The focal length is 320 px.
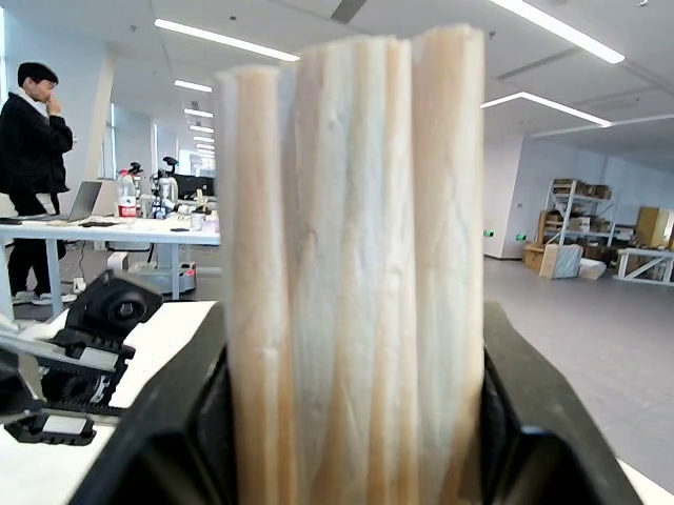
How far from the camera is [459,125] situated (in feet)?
0.199

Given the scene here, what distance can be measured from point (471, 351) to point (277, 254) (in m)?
0.042

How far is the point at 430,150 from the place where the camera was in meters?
0.061

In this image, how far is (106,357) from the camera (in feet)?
0.727

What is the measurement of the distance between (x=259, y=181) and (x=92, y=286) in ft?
0.780

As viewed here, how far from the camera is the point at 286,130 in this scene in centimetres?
6.2

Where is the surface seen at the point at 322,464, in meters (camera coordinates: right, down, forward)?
(-0.005, 0.038, 0.062)

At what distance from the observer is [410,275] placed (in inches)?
2.38

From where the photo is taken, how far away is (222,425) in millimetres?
59

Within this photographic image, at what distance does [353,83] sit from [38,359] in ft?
0.804

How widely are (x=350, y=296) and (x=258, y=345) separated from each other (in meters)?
0.020

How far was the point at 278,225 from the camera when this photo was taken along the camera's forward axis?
6.2 centimetres

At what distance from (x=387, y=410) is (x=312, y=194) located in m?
0.043

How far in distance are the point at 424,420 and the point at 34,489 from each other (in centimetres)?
40.9

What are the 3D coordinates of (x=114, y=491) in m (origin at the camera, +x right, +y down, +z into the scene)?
(-0.034, 0.033, 0.046)

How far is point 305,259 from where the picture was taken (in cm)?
6.1

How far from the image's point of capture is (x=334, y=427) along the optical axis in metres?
0.061

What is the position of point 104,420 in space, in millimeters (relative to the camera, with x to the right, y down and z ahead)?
(-139, 87, 181)
